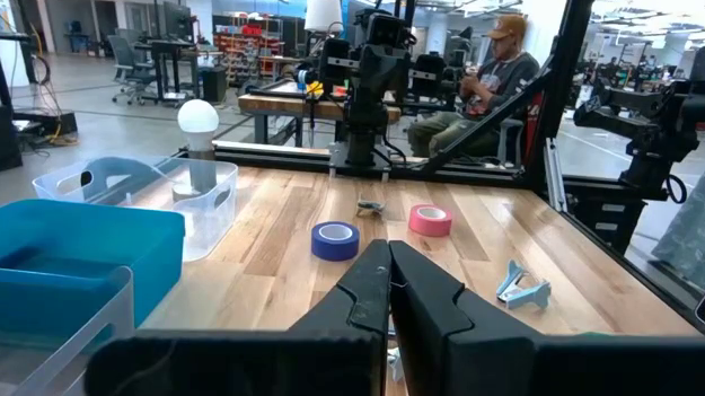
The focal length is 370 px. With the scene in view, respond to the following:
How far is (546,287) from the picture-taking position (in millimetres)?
389

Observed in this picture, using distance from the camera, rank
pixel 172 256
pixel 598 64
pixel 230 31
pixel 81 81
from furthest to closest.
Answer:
pixel 81 81, pixel 230 31, pixel 598 64, pixel 172 256

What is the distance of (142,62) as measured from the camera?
14.941 ft

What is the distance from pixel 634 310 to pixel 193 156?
63.5cm

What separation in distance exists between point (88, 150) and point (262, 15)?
236.7 centimetres

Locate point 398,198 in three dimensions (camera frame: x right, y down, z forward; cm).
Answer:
(8.4, 0.0, 66.5)

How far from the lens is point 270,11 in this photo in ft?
13.851

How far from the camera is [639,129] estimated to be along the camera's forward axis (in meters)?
0.724

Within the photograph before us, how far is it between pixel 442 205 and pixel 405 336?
581mm

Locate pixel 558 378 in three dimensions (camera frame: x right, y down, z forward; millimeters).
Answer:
(20, 18, 35)

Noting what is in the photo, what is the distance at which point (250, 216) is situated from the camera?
554 millimetres

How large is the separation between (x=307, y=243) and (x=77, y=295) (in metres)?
0.262

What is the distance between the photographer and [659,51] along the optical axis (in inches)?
142.62

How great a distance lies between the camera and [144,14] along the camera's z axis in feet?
14.778

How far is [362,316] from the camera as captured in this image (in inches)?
2.48

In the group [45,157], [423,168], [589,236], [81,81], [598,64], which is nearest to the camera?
[589,236]

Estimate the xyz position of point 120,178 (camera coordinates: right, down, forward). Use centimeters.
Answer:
(-37.3, -3.1, 58.3)

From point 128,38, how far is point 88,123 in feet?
4.109

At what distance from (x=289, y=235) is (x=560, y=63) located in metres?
0.580

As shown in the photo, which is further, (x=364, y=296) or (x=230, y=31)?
(x=230, y=31)

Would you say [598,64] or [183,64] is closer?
[598,64]

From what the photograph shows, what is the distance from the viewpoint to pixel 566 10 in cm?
64.1

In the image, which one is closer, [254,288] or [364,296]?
[364,296]
